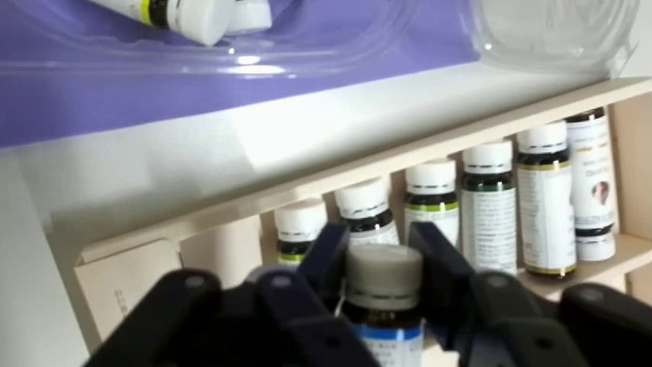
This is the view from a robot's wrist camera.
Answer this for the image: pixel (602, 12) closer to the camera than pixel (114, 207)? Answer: no
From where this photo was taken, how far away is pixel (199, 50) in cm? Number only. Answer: 22.6
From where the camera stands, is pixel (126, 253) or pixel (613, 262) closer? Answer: pixel (126, 253)
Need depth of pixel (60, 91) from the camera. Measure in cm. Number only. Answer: 20.6
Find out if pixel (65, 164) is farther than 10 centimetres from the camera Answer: yes
